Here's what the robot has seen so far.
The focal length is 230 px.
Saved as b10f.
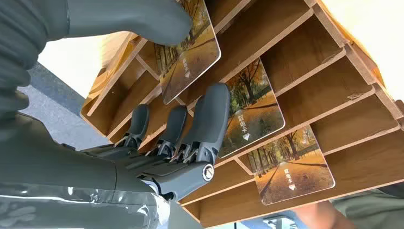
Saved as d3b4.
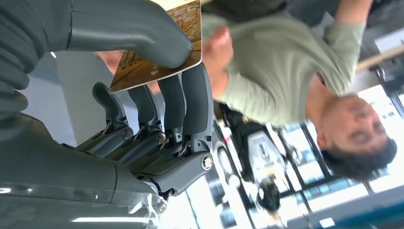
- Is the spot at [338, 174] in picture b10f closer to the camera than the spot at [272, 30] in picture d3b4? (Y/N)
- Y
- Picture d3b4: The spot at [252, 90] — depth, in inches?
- 29.6 inches
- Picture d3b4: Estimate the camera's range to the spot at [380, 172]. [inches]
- 27.4 inches
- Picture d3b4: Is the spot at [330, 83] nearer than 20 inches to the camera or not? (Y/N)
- N
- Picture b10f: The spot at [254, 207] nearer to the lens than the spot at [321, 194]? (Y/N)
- N
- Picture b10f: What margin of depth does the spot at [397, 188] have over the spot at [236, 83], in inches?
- 18.3 inches
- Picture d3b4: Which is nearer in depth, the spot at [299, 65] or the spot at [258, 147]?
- the spot at [299, 65]
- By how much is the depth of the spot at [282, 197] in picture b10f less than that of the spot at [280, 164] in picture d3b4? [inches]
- 65.8 inches
